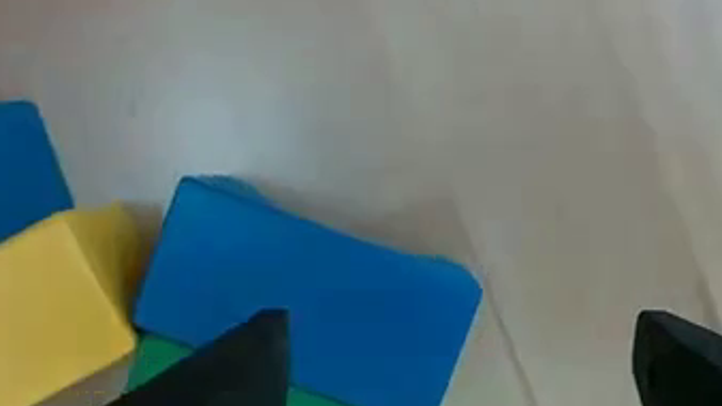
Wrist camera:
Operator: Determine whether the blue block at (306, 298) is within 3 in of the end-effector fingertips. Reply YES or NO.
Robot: YES
